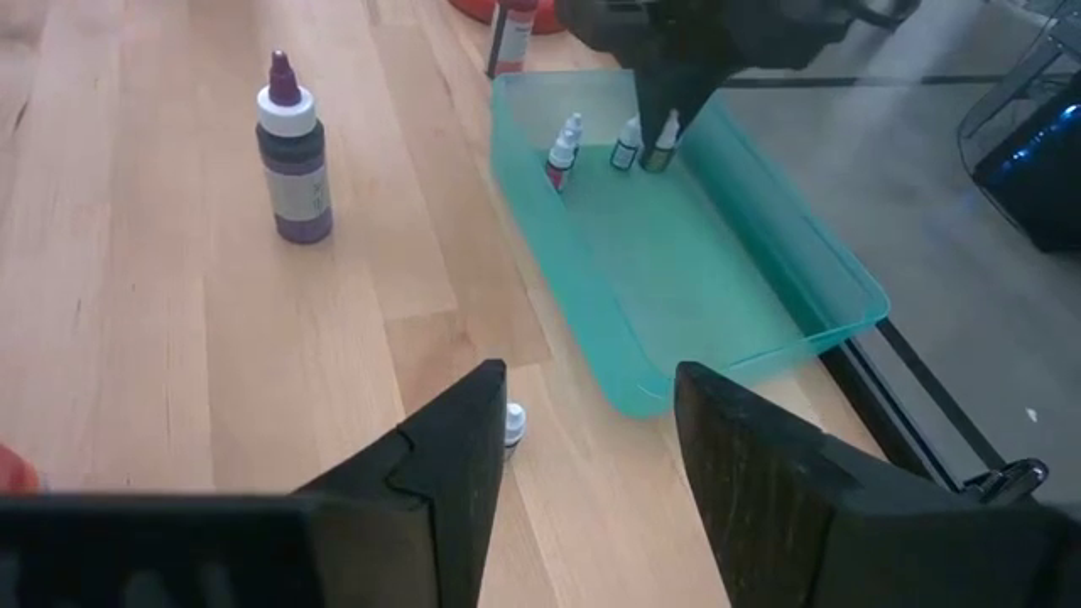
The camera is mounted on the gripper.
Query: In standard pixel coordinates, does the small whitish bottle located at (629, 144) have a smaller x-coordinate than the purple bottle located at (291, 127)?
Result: no
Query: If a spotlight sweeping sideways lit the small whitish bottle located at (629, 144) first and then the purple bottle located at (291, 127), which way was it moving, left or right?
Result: left
